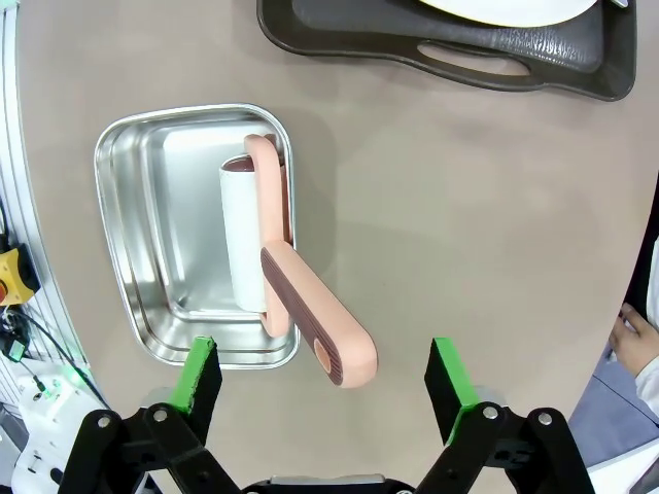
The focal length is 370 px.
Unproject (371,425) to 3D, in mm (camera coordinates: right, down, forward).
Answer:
(44, 186, 376)

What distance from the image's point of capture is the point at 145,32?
0.211m

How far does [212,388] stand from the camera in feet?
0.409

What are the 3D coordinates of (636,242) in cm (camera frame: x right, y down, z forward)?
(31.1, -1.2, 29.0)

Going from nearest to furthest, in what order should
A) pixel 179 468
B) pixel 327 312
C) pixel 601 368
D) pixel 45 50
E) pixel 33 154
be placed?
pixel 179 468 < pixel 327 312 < pixel 45 50 < pixel 33 154 < pixel 601 368

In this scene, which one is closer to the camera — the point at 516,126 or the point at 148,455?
the point at 148,455

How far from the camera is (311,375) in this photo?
0.341m

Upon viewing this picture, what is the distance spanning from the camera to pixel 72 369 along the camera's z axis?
524 mm

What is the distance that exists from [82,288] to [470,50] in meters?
0.380

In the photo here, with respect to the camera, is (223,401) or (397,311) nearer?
(397,311)

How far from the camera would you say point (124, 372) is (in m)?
0.339

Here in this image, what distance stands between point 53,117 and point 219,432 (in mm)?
362

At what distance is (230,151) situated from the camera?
9.88 inches

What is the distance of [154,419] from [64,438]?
0.596 metres

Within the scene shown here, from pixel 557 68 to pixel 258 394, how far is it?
0.391m

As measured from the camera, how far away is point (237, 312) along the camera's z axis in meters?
0.302

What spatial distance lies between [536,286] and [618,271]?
107 millimetres

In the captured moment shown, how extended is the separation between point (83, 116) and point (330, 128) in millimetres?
194

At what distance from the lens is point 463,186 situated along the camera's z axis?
0.875 feet

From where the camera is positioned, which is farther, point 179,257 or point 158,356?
point 179,257

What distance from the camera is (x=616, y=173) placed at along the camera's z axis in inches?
10.25

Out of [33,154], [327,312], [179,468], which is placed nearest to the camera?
[179,468]

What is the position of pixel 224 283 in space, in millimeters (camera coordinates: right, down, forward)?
(-86, 24, 295)
